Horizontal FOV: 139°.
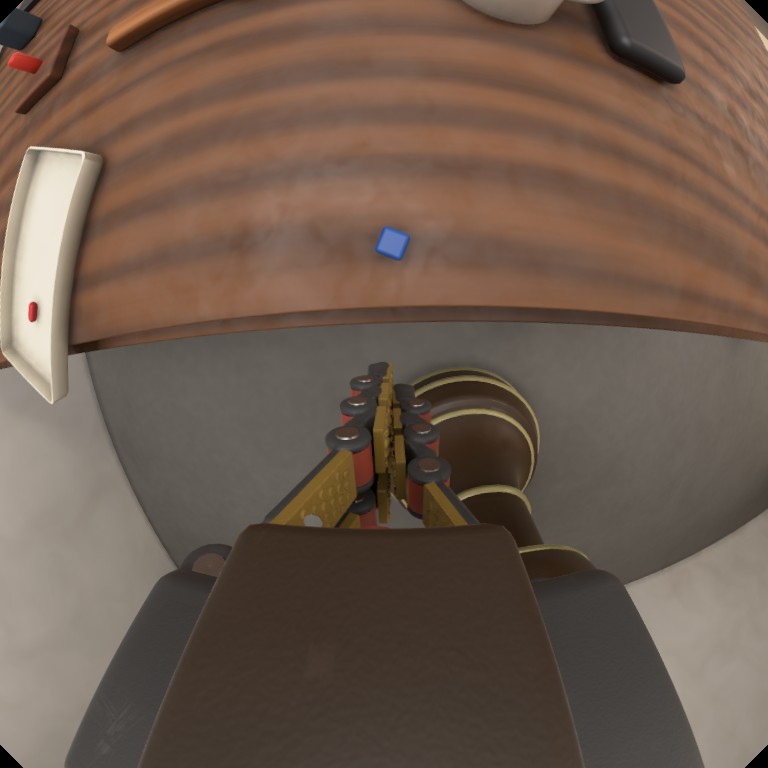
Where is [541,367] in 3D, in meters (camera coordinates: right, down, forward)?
(0.536, -0.056, 0.990)

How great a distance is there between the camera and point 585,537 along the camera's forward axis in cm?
129.2

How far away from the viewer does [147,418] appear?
3.681ft

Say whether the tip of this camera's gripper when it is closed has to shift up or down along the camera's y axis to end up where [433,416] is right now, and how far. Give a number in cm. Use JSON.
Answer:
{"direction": "down", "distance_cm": 7.3}

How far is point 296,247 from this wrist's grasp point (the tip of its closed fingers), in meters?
0.121

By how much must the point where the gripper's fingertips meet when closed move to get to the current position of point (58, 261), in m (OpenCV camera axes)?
(-0.294, -0.123, -0.009)

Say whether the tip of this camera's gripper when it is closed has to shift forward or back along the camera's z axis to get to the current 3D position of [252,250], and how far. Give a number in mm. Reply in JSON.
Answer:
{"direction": "forward", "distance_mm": 20}

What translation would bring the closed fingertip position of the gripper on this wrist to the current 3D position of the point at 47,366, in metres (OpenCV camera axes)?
(-0.398, -0.035, 0.052)

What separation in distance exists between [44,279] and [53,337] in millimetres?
78

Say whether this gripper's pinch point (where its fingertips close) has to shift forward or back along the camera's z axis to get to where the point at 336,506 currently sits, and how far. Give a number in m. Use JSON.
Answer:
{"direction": "back", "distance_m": 0.083}

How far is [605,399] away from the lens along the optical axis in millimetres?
1022

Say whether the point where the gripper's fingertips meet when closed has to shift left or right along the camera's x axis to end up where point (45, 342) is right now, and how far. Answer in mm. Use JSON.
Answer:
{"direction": "left", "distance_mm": 388}

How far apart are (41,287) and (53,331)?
77 millimetres

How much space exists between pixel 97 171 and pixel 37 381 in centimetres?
24.8

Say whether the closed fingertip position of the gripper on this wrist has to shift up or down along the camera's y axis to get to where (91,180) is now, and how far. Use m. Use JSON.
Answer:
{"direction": "up", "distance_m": 0.192}

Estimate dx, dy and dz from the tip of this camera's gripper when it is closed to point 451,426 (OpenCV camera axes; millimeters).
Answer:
(174, 98, 654)

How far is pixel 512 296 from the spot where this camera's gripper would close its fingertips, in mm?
112

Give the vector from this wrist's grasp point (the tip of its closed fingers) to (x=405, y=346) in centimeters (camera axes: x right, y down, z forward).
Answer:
(6.3, -13.1, 81.6)

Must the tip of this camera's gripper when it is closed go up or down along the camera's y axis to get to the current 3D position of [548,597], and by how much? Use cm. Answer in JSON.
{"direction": "down", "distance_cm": 2.0}

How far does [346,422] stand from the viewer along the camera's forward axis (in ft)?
0.393
